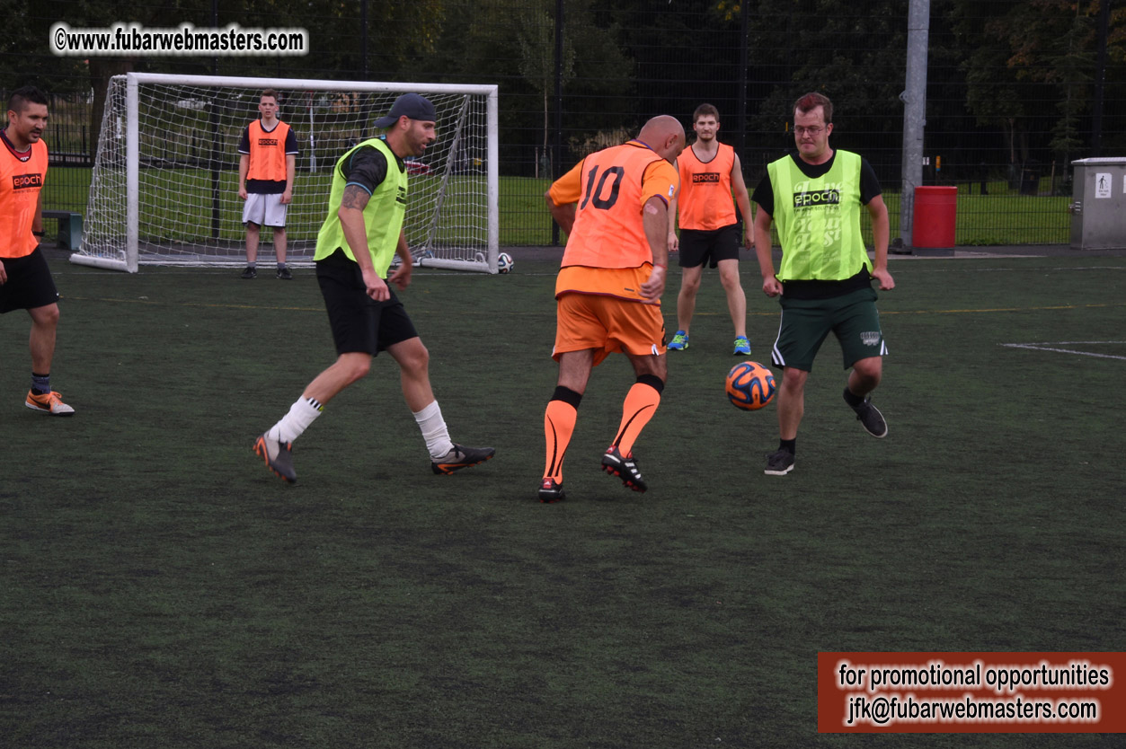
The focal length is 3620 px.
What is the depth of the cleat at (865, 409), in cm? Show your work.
Edges: (847, 387), (884, 437)
Real span ~ 28.2 cm
Span in pixels = sqrt((884 - 847)**2 + (437 - 387)**2) = 62 px
Depth = focal length * real span / span in pixels = 3620 * 28.2 / 62 = 1646.5 cm
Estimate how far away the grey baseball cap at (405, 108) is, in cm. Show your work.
Edges: (374, 121), (436, 112)
Real span ~ 27.7 cm
Span in pixels = sqrt((436 - 374)**2 + (121 - 112)**2) = 63 px
Depth = focal length * real span / span in pixels = 3620 * 27.7 / 63 = 1591.7 cm
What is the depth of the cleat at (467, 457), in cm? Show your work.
Edges: (432, 470), (494, 448)
Real span ~ 29.3 cm
Span in pixels = sqrt((494 - 432)**2 + (470 - 448)**2) = 66 px
Depth = focal length * real span / span in pixels = 3620 * 29.3 / 66 = 1607.1 cm
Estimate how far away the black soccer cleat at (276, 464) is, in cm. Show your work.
Edges: (258, 437), (296, 481)
Real span ~ 25.3 cm
Span in pixels = sqrt((296 - 258)**2 + (481 - 437)**2) = 58 px
Depth = focal length * real span / span in pixels = 3620 * 25.3 / 58 = 1579.1 cm
